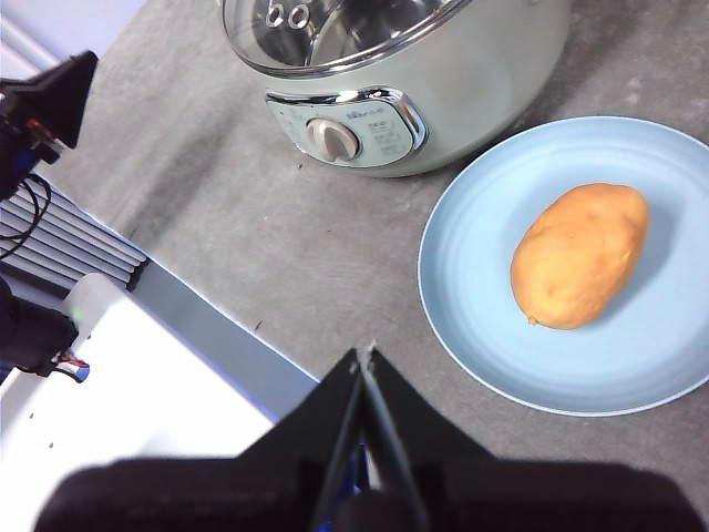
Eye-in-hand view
How much extra depth does the plate seen at <465, 299> have over the potato seen at <581, 254>? Give it in mm.
75 millimeters
Okay, how far behind the point at <643, 380> does the point at <325, 288> sit? Give it in mm.
130 millimeters
Compute the depth of the point at <424, 451> in camera coordinates. Give it in mm.
81 millimeters
Measured from the camera, is the point at <217, 214> farther than the point at <295, 344>? Write 1 for yes and 0 for no.
1
The point at <619, 258> — depth? Give it in mm.
271 millimeters
Tell me the distance from the viewpoint to the point at <360, 441>. Give it in mm.
117 millimeters
